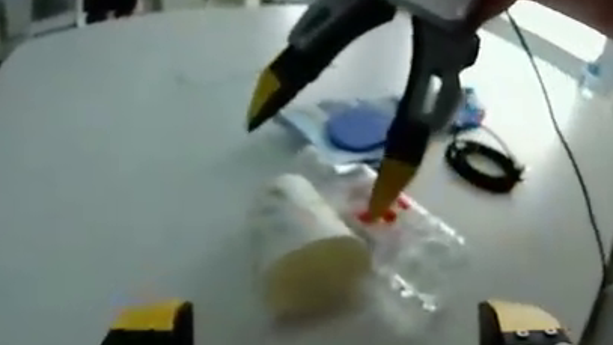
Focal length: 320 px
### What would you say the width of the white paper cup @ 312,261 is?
about 59 millimetres

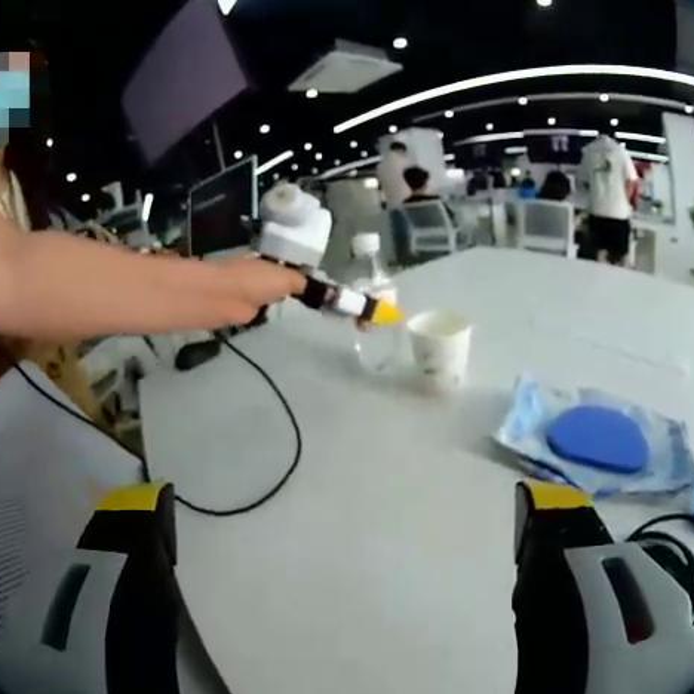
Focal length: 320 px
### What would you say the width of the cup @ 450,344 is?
about 61 millimetres

